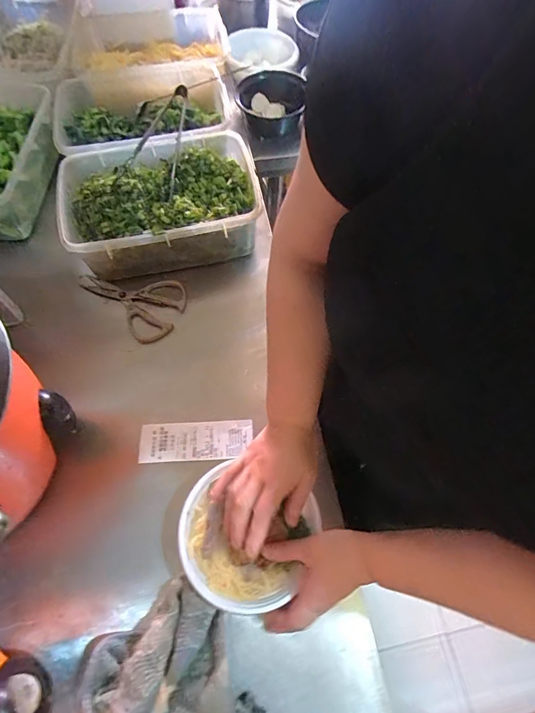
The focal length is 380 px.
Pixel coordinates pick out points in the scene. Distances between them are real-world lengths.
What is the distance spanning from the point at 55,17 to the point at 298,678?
1372 millimetres

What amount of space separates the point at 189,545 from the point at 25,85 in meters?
0.876

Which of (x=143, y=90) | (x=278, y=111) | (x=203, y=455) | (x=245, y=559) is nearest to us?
(x=245, y=559)

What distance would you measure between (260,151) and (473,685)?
1439 millimetres

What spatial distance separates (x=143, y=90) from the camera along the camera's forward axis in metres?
0.815

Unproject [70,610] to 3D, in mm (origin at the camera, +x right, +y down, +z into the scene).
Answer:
(-232, 300, 454)

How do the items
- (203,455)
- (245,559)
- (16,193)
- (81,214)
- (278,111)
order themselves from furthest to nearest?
1. (278,111)
2. (16,193)
3. (81,214)
4. (203,455)
5. (245,559)

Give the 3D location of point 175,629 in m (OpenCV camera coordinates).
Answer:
(-0.100, 0.297, 0.419)

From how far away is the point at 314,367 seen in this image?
1.473ft

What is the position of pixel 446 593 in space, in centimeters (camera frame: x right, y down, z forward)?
(15.8, 20.9, 34.1)

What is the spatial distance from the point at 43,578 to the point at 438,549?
451 mm

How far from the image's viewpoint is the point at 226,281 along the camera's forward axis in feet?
2.185

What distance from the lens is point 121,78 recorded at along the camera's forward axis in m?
0.769

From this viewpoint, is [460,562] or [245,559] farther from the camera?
[245,559]

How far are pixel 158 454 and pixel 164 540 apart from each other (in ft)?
0.355

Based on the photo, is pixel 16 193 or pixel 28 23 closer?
pixel 16 193

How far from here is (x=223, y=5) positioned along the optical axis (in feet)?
3.036

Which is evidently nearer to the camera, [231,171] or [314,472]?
[314,472]

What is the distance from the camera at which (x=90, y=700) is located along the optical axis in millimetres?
392

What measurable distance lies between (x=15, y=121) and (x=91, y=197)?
0.314m

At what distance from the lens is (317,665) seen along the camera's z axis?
472 millimetres

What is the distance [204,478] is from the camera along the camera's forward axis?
47.4 centimetres

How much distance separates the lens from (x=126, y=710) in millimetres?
363
